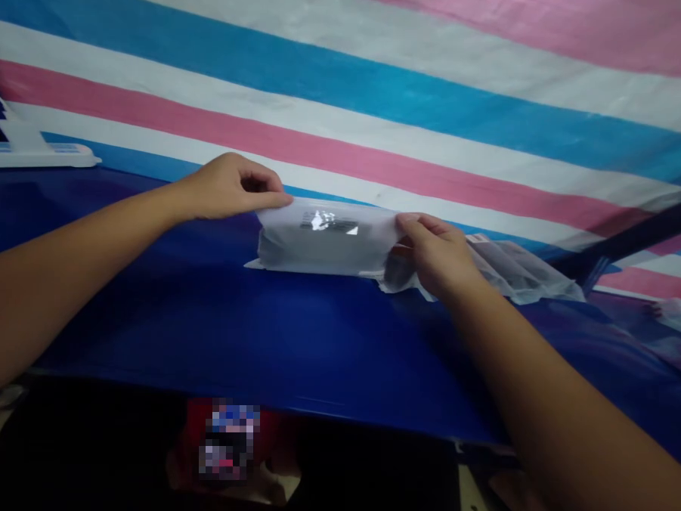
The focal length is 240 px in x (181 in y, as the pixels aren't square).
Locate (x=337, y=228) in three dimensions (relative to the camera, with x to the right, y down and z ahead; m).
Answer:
(-0.006, -0.041, 0.276)

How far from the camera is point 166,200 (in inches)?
6.75

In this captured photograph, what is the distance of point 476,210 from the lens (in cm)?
53.0

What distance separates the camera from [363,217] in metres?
0.290

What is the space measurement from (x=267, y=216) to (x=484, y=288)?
0.779ft

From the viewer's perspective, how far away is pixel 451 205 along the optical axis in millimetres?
517

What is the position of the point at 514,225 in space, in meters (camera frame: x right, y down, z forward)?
(0.338, -0.083, 0.558)

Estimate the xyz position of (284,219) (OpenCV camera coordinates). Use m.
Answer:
(-0.062, -0.052, 0.252)

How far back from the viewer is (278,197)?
22.8cm

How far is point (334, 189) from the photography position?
1.539 feet

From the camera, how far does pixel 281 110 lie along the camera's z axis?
34.9 cm

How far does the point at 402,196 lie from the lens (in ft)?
1.622

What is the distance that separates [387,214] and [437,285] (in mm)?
119

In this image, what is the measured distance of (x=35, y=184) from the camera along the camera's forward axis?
288 millimetres
